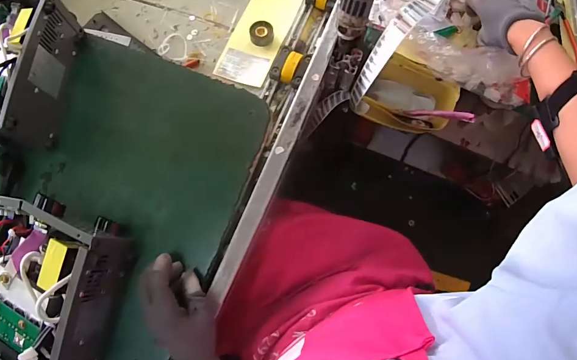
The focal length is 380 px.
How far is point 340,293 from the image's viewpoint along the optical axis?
0.465 m

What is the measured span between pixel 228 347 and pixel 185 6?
0.559 meters

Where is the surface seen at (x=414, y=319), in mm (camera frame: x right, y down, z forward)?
(104, 120, 287)

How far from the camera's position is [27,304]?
1.084 feet

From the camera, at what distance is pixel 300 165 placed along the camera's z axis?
1.147 meters

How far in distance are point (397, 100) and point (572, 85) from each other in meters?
0.343

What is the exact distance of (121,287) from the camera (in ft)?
1.380

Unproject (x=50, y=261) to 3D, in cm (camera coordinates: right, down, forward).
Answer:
(-24.1, 9.7, 32.7)

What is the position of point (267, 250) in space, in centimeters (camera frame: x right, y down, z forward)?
(-3.0, 10.5, 54.9)

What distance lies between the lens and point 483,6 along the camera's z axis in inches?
15.23

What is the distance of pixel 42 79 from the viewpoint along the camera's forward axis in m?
0.411

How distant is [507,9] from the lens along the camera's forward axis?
363mm

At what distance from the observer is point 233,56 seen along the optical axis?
56.7 cm

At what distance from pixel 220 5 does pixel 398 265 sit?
0.509m

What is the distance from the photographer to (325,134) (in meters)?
1.080
